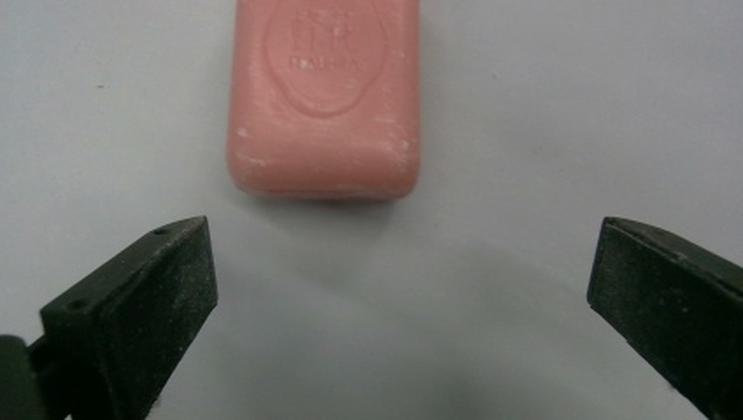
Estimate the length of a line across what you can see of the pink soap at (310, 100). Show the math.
True span ≈ 4.9 cm
Opposite edges: (230, 100), (419, 100)
Span in the image = 419 − 230 = 189 px
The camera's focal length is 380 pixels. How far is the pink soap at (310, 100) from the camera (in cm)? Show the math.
Depth = focal length × true span / span in the image = 380 × 4.9 / 189 = 9.9 cm
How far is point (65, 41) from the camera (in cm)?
12.6
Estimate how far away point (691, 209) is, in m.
0.121
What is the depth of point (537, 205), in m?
0.121
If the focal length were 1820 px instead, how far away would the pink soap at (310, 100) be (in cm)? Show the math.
Depth = focal length × true span / span in the image = 1820 × 4.9 / 189 = 47.2 cm
